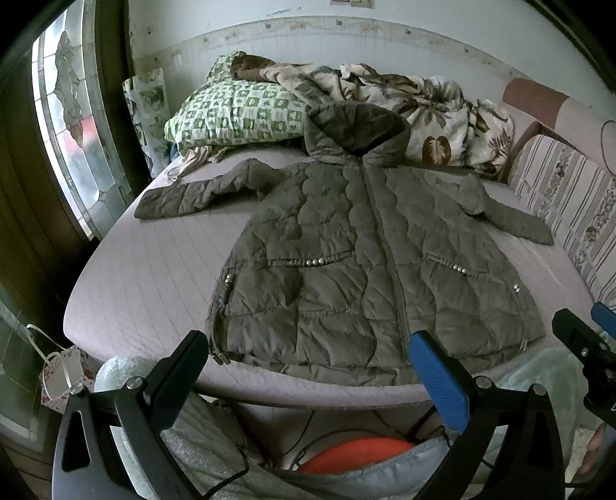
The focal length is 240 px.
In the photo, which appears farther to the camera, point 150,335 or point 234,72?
point 234,72

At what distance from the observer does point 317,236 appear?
0.419 m

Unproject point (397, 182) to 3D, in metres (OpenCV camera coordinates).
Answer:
(0.226, -0.198, 0.540)

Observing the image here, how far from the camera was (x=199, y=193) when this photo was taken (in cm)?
56.4

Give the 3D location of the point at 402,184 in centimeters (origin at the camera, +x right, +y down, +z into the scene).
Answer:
(23.5, -19.1, 53.0)

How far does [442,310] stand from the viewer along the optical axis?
0.955ft

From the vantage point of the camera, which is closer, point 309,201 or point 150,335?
point 150,335

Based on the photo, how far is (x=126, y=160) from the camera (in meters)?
0.810

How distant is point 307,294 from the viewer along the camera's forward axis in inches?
13.34

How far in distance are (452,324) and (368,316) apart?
121 mm

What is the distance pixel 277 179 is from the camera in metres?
0.542

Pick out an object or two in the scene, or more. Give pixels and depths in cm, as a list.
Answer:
- quilted jacket (346,250): 38.7 cm

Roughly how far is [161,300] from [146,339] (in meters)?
0.086

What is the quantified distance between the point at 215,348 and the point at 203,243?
0.273 metres

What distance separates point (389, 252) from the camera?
1.240 ft

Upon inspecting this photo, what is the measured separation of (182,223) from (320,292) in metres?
0.417

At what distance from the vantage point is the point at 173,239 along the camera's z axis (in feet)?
1.649
